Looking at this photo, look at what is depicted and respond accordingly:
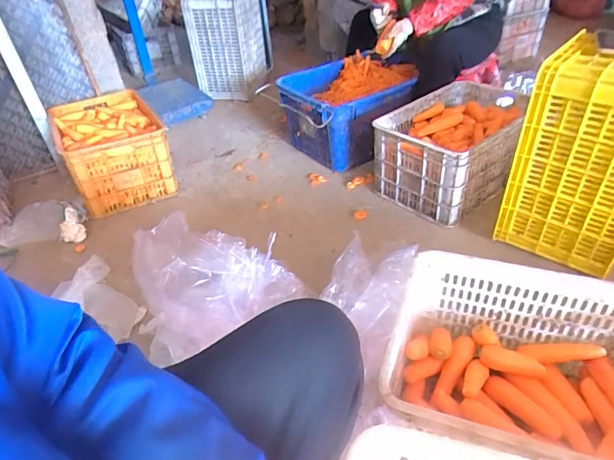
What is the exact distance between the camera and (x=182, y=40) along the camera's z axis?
2.491 m

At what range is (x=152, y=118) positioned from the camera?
158.0cm

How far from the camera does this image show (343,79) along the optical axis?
164.5cm

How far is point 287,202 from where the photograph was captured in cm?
148.4

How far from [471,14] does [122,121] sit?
1.395 meters

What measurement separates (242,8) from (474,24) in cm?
119.4

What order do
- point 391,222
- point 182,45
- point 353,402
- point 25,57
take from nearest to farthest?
1. point 353,402
2. point 391,222
3. point 25,57
4. point 182,45

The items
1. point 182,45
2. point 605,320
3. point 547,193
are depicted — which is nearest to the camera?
point 605,320

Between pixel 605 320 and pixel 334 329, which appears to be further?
pixel 605 320

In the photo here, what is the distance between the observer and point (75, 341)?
1.113 feet

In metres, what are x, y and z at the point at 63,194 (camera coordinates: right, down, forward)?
(-1.055, -0.155, 1.809)

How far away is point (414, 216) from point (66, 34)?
1.672 m

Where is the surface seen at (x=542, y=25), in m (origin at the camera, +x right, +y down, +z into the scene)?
(1.340, -1.161, 2.349)

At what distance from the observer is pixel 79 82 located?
182.5 cm

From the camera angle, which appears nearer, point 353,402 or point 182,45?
point 353,402

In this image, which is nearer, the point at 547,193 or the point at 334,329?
the point at 334,329

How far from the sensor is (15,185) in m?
1.772

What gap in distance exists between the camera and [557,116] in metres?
0.973

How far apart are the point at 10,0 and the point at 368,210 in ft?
5.630

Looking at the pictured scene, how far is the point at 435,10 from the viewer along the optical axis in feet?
4.583

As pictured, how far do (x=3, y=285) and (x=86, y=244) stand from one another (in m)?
1.232

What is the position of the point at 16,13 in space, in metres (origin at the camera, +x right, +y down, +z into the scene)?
(-1.217, -0.906, 1.744)

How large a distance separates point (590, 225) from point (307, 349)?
92.6 cm
